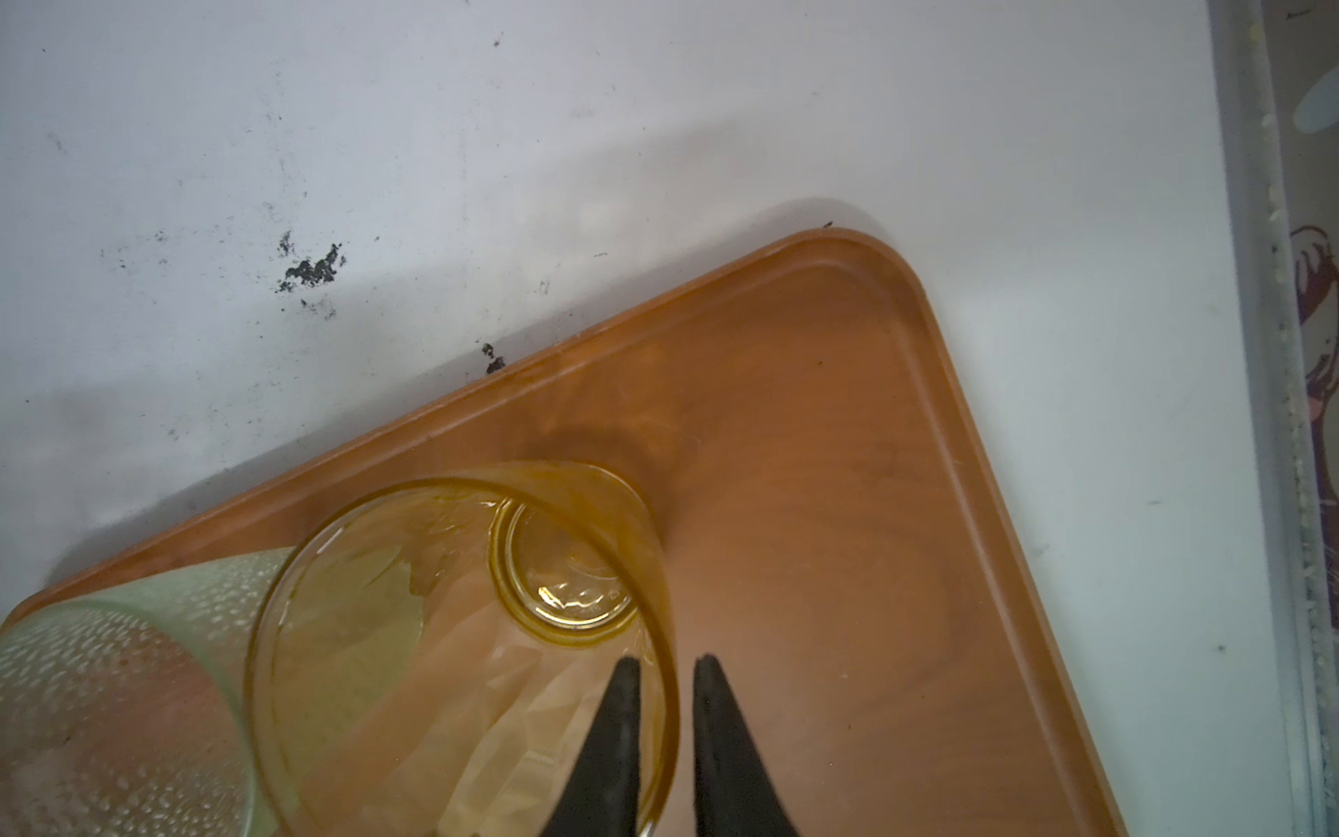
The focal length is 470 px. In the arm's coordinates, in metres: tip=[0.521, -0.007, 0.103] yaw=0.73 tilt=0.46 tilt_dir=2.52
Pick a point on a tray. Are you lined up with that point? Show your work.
Tray: pixel (764, 396)
Going straight down, the gripper lands at: (685, 551)
Error right in the picture ≈ 0.028 m
Error up in the picture ≈ 0.054 m
Picture right, in the arm's axes = (cos(yaw), sin(yaw)) = (cos(0.73), sin(0.73)) = (0.745, 0.667)
Picture up, in the arm's axes = (-sin(yaw), cos(yaw)) = (-0.667, 0.745)
Move = error right × picture right + error up × picture up = 0.028 × (0.745, 0.667) + 0.054 × (-0.667, 0.745) = (-0.015, 0.059) m
Target = tip + move = (0.521, -0.007) + (-0.015, 0.059) = (0.506, 0.052) m
Length of the move = √((-0.015)² + 0.059²) = 0.061 m
Lined up (within 0.02 m)? 0.061 ≥ 0.02, so no
